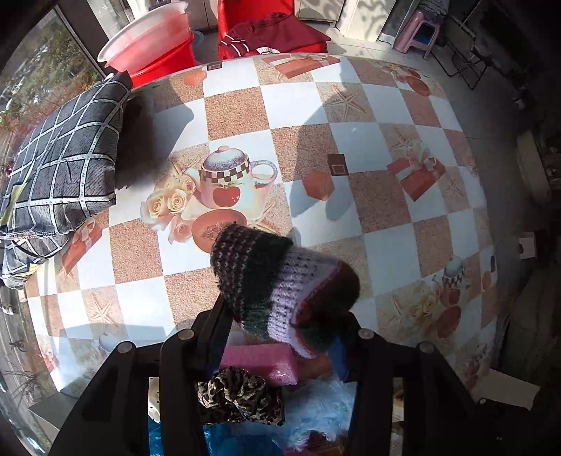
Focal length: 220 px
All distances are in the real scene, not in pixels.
How far is the point at (x=114, y=152) located from the point at (x=278, y=346)?
about 216 mm

Determine the distance from the point at (x=186, y=290) to the point at (x=411, y=214).
about 250 mm

What depth would a depth sensor at the camera report for the point at (x=309, y=61)?
about 208 mm

Estimate how far from the lens the point at (x=318, y=373) is.
about 186 mm

Do you think the point at (x=186, y=290) or the point at (x=259, y=399) is closer to the camera?
the point at (x=259, y=399)

When you look at this picture and think about how far things are from the camera, which would you say is nearer, the point at (x=411, y=214) or the point at (x=278, y=346)?
the point at (x=278, y=346)

How much distance separates the camera from the point at (x=114, y=152)?
about 141 mm

For the log: distance between the point at (x=259, y=399) and the point at (x=309, y=61)?
about 366 mm

